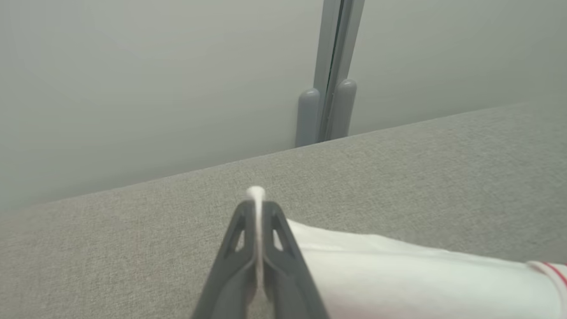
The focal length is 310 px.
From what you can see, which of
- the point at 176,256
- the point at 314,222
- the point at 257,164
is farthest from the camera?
the point at 257,164

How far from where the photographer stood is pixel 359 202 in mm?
222

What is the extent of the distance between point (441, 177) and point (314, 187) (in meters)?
0.098

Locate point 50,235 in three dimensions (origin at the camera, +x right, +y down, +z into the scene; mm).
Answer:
(-154, 50, 191)

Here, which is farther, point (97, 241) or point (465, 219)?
point (465, 219)

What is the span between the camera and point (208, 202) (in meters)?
0.218

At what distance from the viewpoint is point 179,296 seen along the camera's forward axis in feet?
0.531

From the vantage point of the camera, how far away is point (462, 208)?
0.220 meters

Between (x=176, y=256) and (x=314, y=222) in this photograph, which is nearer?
(x=176, y=256)

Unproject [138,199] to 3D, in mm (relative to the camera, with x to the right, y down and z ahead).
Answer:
(-106, 29, 221)

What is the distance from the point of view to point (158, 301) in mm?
159

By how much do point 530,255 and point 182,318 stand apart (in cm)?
21.0

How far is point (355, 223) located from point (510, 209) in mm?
111

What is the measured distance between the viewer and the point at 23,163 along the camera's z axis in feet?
1.195

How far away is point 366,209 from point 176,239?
129 mm

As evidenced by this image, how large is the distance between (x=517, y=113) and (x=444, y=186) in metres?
0.165

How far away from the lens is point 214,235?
19.4 centimetres

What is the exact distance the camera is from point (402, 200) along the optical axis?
0.735 feet

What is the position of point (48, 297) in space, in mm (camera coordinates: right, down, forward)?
(-131, 77, 157)

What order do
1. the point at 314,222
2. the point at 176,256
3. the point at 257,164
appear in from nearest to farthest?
the point at 176,256
the point at 314,222
the point at 257,164

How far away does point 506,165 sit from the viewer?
25.9 cm

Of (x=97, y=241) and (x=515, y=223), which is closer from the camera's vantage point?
(x=97, y=241)

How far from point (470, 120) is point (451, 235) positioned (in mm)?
162
